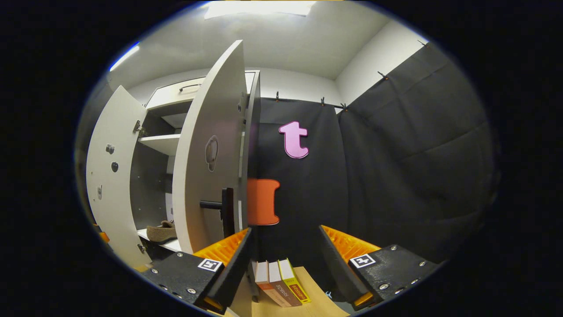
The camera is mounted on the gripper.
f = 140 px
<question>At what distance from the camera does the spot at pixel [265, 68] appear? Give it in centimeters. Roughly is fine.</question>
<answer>I'd say 139 cm.</answer>
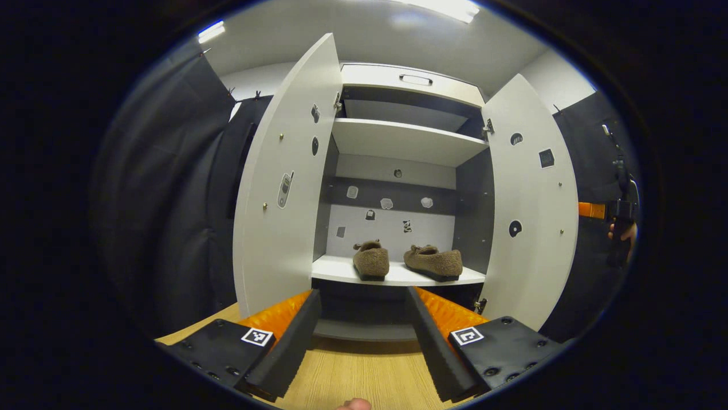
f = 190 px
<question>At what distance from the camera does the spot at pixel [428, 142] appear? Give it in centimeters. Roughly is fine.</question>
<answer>I'd say 51 cm.</answer>
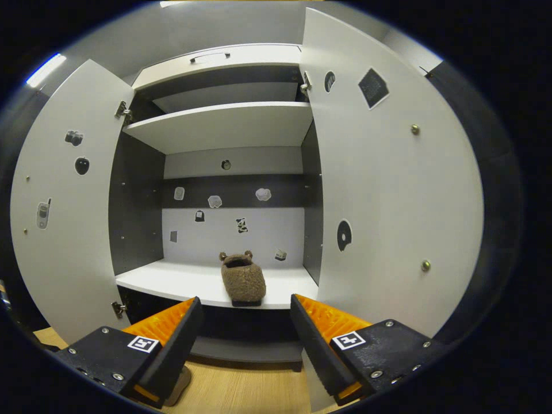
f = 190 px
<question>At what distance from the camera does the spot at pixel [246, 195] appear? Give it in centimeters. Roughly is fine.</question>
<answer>I'd say 60 cm.</answer>
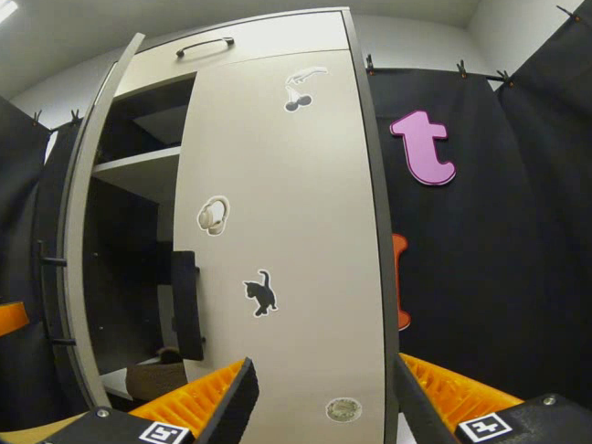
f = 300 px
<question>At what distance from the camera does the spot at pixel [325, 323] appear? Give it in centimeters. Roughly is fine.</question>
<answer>I'd say 30 cm.</answer>
